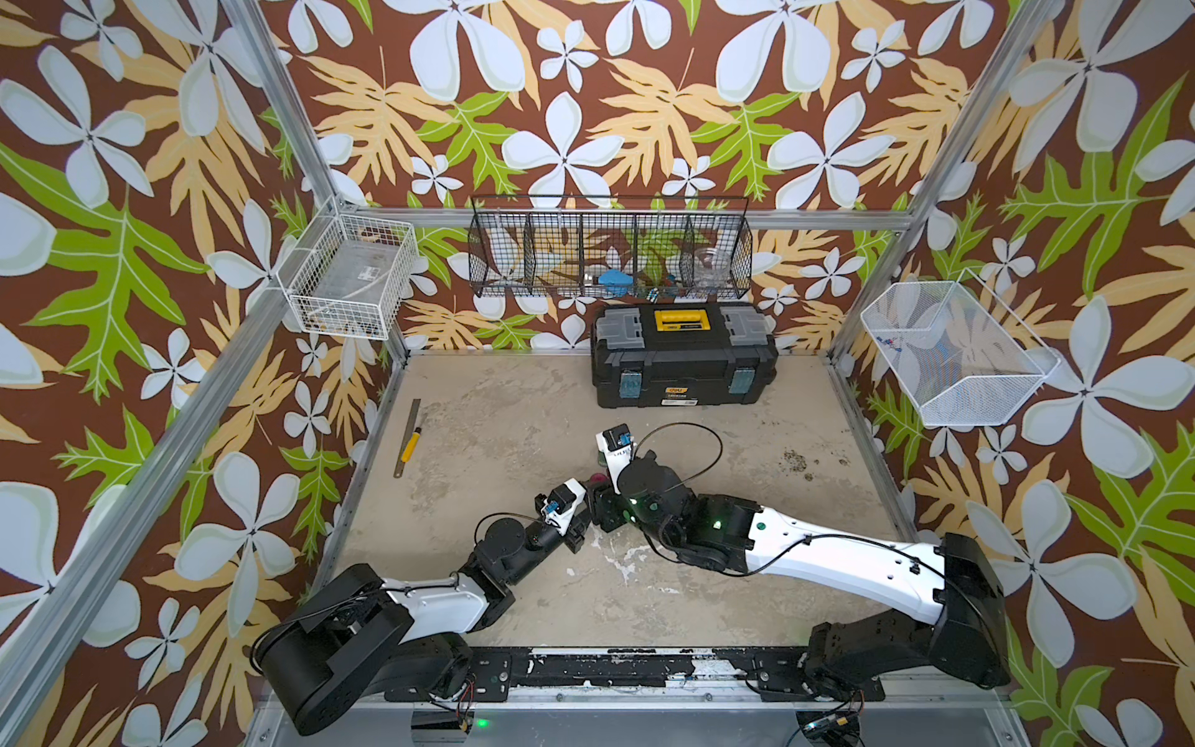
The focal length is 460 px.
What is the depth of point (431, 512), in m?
0.95
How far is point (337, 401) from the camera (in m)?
0.97
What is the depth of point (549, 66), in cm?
75.6
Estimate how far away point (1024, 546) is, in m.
0.71
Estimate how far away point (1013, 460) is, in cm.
73.0
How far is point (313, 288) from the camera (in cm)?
83.4
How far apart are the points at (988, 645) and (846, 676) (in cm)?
27.6
